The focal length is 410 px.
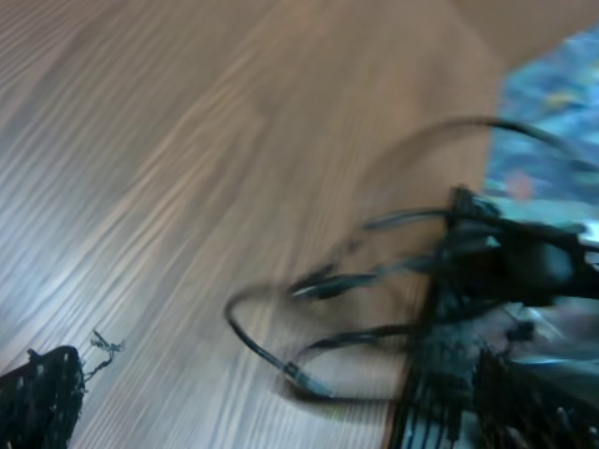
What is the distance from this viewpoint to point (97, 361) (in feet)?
1.00

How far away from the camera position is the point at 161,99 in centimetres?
39.4

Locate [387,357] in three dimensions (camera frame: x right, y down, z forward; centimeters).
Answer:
(10.1, 15.3, 46.9)

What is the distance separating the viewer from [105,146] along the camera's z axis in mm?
352

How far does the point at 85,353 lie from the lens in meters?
0.30

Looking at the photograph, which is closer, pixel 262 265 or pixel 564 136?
pixel 262 265

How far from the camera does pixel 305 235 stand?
0.45m

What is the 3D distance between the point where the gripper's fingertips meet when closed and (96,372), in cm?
26.9

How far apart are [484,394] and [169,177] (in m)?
0.34

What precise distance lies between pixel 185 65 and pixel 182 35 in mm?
37

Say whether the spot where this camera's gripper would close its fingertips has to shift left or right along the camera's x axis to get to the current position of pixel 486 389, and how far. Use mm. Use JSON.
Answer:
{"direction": "right", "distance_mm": 46}

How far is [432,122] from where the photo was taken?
644mm

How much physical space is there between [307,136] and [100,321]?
30.3 centimetres

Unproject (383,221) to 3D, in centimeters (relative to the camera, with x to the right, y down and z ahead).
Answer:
(10.7, -0.4, 52.4)

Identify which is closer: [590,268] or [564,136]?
[590,268]

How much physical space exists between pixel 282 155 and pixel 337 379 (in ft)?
0.82

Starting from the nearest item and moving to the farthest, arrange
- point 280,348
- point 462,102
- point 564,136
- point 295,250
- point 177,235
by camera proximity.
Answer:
point 177,235 < point 280,348 < point 295,250 < point 462,102 < point 564,136

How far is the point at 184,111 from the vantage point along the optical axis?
1.328ft

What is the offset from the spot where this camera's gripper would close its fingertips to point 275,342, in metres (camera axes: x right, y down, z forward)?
(-0.019, 0.081, 0.300)

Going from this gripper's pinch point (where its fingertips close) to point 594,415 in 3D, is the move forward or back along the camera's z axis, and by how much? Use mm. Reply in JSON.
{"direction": "back", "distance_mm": 30}

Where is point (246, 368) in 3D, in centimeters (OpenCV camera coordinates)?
(-4.9, 13.3, 37.1)

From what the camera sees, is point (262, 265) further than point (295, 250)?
No

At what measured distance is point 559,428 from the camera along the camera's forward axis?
0.07 metres

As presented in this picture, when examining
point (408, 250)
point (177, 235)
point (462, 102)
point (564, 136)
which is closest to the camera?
point (177, 235)

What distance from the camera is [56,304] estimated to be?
0.30 meters

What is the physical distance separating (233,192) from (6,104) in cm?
20.5

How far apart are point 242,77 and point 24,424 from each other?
0.44 metres
